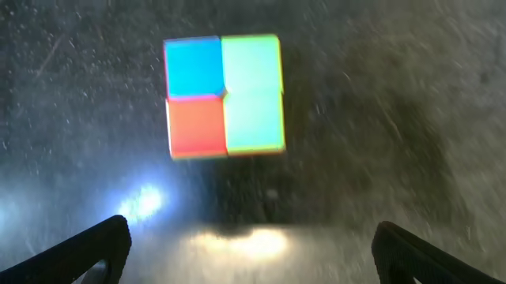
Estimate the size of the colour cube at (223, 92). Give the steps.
Real span ≈ 5.0 cm
Edge pixels: (220, 37), (228, 154)
Span in pixels = sqrt((228 - 220)^2 + (154 - 37)^2) = 117 px
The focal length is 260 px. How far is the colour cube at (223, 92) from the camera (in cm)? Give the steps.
Distance from the camera = focal length * real span / span in pixels = 260 * 5.0 / 117 = 11.1 cm
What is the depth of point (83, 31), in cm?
15.9
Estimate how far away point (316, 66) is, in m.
0.16
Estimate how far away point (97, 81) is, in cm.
15.9
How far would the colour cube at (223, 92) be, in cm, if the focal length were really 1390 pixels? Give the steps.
Distance from the camera = focal length * real span / span in pixels = 1390 * 5.0 / 117 = 59.4 cm
